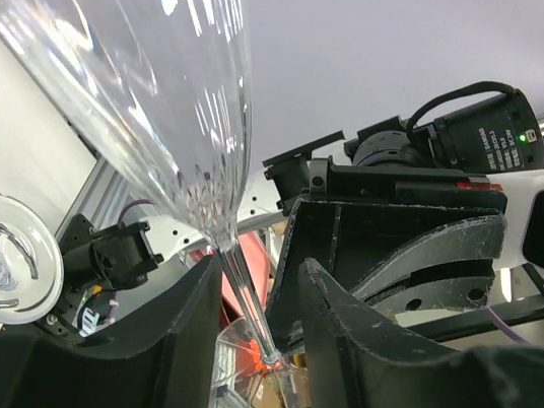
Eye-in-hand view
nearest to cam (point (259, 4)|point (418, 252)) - point (418, 252)
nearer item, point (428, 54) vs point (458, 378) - point (458, 378)
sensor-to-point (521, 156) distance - 0.24 metres
